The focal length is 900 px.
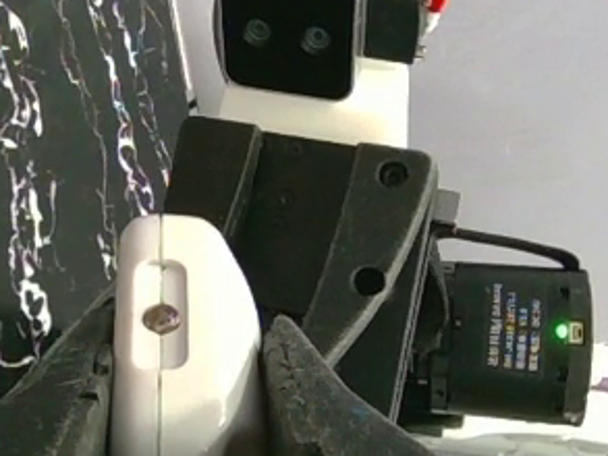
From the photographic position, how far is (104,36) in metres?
0.628

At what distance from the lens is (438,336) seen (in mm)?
317

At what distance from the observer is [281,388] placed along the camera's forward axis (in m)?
0.107

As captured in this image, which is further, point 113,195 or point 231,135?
point 113,195

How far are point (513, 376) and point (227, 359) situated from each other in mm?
214

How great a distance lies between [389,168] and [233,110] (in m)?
0.060

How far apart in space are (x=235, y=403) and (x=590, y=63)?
0.676m

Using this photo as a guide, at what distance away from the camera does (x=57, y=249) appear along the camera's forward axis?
1.886ft

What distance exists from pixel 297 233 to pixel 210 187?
0.028 m

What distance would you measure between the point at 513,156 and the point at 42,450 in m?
0.732

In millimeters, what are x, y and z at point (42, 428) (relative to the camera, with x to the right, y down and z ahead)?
(-27, 21, 90)

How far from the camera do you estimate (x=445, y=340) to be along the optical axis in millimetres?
317

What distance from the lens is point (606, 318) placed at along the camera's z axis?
83.5cm

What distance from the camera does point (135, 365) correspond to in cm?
11.3

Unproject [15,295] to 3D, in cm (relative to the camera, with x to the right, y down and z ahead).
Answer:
(-17.5, 4.1, 53.0)

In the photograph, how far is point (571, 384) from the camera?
0.309 metres

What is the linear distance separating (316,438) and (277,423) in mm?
16

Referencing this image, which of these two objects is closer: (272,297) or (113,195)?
(272,297)

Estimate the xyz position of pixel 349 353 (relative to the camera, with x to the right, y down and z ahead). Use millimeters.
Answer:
(11, 33, 239)

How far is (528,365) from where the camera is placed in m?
0.311
